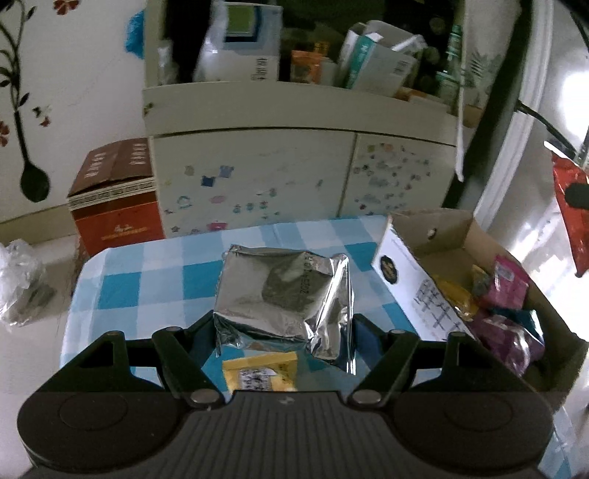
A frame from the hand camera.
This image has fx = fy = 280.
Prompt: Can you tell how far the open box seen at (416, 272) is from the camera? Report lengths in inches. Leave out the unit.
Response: 10.5

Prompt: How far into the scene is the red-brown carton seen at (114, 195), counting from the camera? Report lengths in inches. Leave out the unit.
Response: 17.4

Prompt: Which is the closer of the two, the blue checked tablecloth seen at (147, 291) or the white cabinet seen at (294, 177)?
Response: blue checked tablecloth

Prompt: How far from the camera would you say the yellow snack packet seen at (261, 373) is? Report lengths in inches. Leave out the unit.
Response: 8.5

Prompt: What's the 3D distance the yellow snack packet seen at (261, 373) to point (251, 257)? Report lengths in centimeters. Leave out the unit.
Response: 12.3

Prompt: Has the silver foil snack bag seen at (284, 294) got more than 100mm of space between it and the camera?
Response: yes

